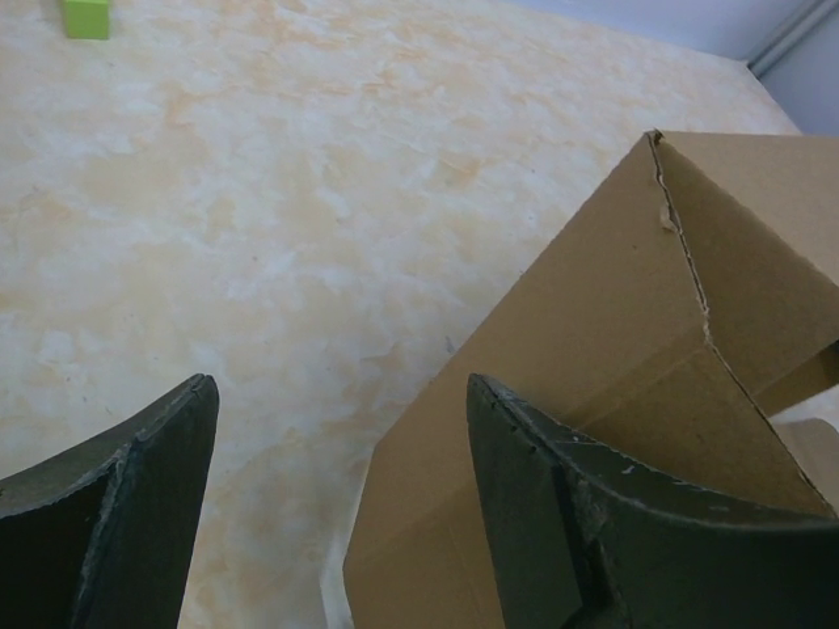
Left of the end effector or right of it, where's the box seen at column 663, row 328?

Right

Tell me how far into the scene the box seen at column 663, row 328 sits, measured from the camera.

11.4 cm

